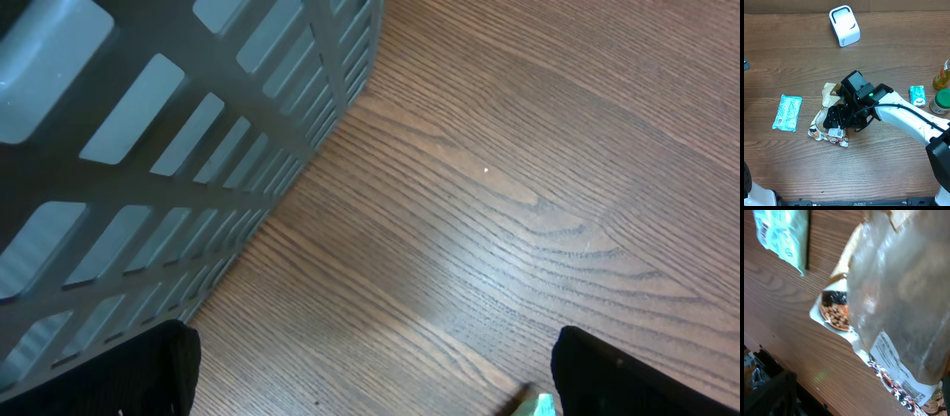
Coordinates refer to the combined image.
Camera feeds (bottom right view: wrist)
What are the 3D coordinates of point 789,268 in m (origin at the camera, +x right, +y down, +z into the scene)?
(-0.072, -0.056, 0.248)

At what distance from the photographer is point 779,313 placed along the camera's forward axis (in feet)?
1.033

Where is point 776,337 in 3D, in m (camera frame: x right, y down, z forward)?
(-0.126, 0.044, 0.361)

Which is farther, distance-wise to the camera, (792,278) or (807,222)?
(792,278)

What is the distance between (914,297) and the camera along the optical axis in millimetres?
89

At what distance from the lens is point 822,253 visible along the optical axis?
0.635 ft

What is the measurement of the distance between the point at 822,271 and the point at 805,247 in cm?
2.9

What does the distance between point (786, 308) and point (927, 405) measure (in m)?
0.236

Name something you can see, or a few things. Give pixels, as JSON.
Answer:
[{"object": "snack bag", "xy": [922, 284]}]

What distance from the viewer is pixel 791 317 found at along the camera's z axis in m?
0.291

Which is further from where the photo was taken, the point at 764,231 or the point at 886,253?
the point at 764,231

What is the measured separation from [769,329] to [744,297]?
9.2 cm

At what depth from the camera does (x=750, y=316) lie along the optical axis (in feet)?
1.375

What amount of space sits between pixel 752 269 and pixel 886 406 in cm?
29.2

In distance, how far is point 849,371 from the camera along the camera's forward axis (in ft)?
0.765

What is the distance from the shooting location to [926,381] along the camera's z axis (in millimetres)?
98

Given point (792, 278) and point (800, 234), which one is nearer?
point (800, 234)

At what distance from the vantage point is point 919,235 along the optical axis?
8.0 cm
